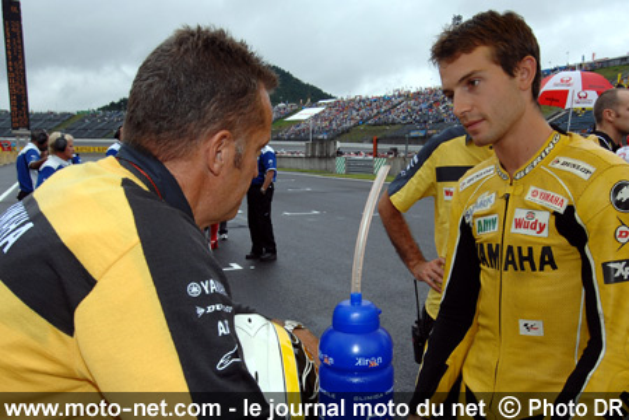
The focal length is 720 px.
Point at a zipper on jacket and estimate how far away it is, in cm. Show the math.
Pixel: (501, 284)
Edges: (492, 399), (512, 181)
Size in pixels = √((512 - 492)² + (399 - 181)²) = 219 px
Actual size ≈ 45.6 cm
Distance = focal length · actual size / size in pixels = 720 · 45.6 / 219 = 149.9 cm
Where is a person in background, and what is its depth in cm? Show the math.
Pixel: (439, 188)
Edges: (417, 359), (442, 132)
Size in pixels = √((442 - 417)² + (359 - 132)²) = 228 px
Actual size ≈ 58.5 cm
Distance = focal length · actual size / size in pixels = 720 · 58.5 / 228 = 184.7 cm
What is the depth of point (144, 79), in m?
1.381
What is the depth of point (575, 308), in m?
1.452
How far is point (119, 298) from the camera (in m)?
1.259
